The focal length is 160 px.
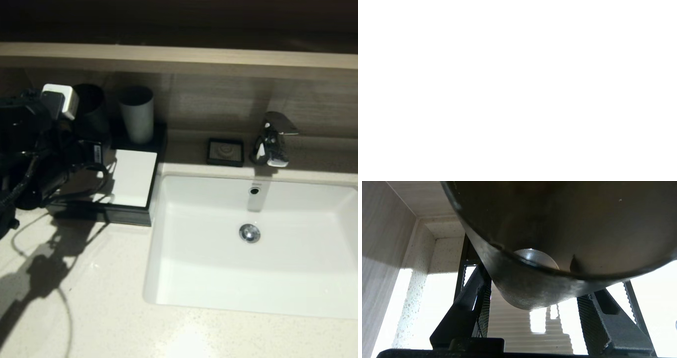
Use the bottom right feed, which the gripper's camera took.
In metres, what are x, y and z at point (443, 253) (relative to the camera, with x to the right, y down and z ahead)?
(-0.147, -0.035, 0.307)

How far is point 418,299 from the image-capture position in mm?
259

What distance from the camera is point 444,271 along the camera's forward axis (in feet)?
0.951

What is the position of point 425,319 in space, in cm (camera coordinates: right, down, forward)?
(-14.9, 7.6, 25.2)

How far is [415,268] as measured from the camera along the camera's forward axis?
0.844ft

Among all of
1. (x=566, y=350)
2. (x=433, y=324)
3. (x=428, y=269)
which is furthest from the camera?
(x=428, y=269)

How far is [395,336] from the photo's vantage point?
0.210m

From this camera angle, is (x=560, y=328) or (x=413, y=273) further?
(x=413, y=273)

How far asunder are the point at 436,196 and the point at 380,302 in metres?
0.176

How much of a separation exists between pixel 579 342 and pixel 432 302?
23.3 centimetres

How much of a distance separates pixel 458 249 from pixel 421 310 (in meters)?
0.126

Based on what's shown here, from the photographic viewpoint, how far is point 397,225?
24.5 centimetres

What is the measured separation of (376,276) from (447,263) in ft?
0.349

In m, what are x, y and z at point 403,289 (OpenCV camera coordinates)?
(-0.172, 0.026, 0.235)

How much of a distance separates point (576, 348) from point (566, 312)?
0.148 feet

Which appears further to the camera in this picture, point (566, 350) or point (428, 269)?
point (428, 269)

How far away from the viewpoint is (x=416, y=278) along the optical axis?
0.258m

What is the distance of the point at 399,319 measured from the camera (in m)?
0.219

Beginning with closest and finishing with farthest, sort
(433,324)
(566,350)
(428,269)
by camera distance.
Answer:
(566,350), (433,324), (428,269)

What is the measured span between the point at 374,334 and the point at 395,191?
20.9 cm

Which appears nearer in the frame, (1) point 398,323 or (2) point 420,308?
(1) point 398,323

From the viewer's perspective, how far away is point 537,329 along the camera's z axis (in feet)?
0.705

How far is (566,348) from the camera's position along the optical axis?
0.656 ft
